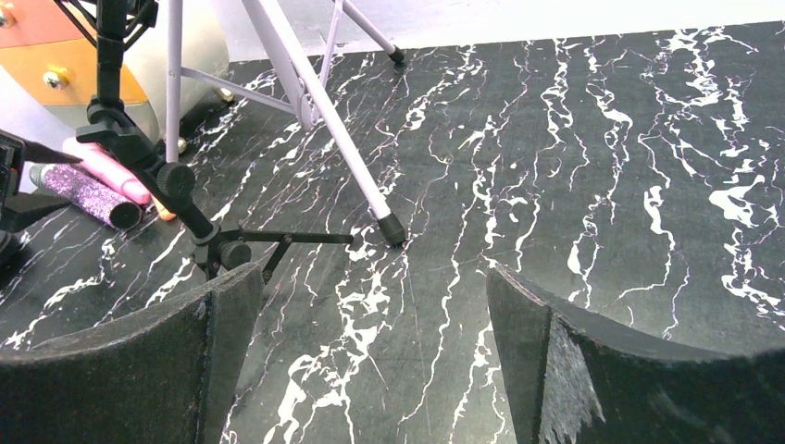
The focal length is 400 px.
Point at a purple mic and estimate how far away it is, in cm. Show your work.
Position in the image: (61, 179)
Edge pixels: (78, 206), (93, 179)
Apparent size = √((93 − 78)² + (206 − 179)²) = 31 px
Physical size ≈ 3.8 cm
Depth = focal length × physical size / apparent size = 400 × 3.8 / 31 = 49.0 cm
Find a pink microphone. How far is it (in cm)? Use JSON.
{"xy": [99, 164], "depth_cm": 51.0}
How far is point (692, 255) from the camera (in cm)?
29.0
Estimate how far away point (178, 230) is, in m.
0.455
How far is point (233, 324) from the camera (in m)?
0.123
